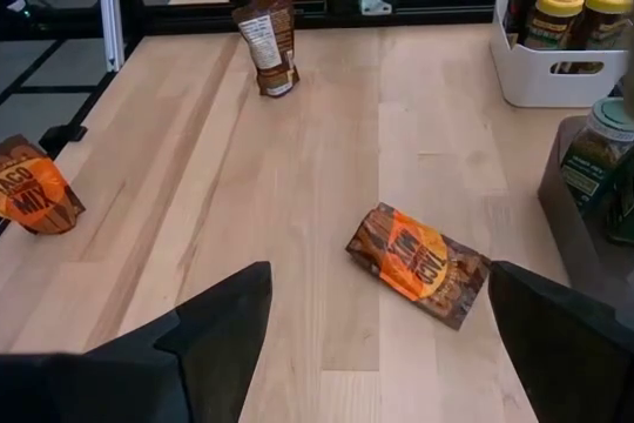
Question: Turning the image 90 degrees clockwise, in which half would the green-lidded spice jar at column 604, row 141 land, bottom or top?
Answer: Bottom.

Question: Should the gripper head right in the camera's view if it wants to get sideways closer to the green-lidded spice jar?
Answer: Yes.

Question: If this photo were flipped horizontally, would the crinkly orange-brown packet at column 19, row 189 appear on the right or left side of the gripper?
Answer: Right.

